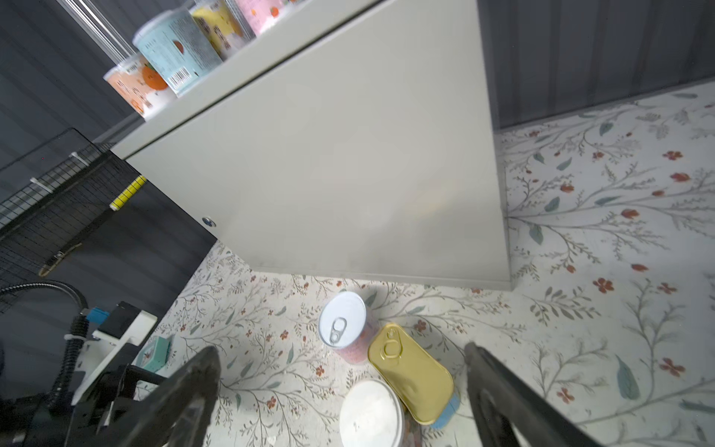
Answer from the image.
(1) Which one is more distant from the lens: the spot at pixel (x=528, y=181) or the spot at pixel (x=210, y=240)?
Solution: spot at pixel (x=210, y=240)
(2) Of the spot at pixel (x=202, y=380) and the spot at pixel (x=620, y=393), which one is farther from the camera?
Solution: spot at pixel (x=620, y=393)
(3) How long would a straight line from the spot at pixel (x=129, y=285) to the spot at pixel (x=620, y=393) be? In meters, please.
Solution: 0.943
(4) What distance separates the spot at pixel (x=294, y=84) from the spot at pixel (x=202, y=380)? In meters, please.
Solution: 0.203
(5) What's the length of the vector from the spot at pixel (x=89, y=416) to the spot at pixel (x=528, y=181)? In meters, please.
Solution: 0.620
(6) Compute the depth of the spot at pixel (x=294, y=84) in camera coordinates. In meters, please.
Solution: 0.213
